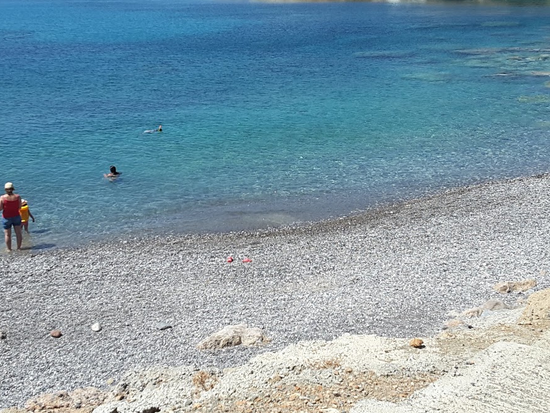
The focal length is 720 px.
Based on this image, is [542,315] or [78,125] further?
[78,125]

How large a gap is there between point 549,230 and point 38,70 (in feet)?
116

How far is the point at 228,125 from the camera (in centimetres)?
2955

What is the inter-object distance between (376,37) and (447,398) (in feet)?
176

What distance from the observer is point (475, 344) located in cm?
988

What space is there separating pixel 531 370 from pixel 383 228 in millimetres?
9849

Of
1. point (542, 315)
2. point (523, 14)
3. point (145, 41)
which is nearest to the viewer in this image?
point (542, 315)

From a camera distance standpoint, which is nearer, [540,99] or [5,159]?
[5,159]

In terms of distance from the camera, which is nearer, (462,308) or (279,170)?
(462,308)

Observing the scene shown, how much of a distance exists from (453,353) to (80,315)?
687 centimetres

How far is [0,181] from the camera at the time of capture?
22.5m

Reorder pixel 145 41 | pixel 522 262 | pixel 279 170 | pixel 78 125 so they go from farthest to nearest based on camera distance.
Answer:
pixel 145 41, pixel 78 125, pixel 279 170, pixel 522 262

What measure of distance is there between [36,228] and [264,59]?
105 feet

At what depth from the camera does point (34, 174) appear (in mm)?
22950

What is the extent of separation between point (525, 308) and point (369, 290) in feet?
10.4

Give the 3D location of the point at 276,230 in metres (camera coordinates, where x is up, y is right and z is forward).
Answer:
(-0.60, 0.03, 18.29)

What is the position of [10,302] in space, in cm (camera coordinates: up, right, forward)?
(-185, -514, 1393)

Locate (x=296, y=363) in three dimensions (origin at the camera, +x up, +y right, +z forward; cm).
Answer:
(-198, 27, 931)

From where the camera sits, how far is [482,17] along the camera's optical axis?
70112 millimetres

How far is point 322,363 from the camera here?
9.28m

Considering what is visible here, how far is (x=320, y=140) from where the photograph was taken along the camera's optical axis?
27.3m

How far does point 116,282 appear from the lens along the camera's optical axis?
1476cm

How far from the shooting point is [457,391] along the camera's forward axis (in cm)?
786
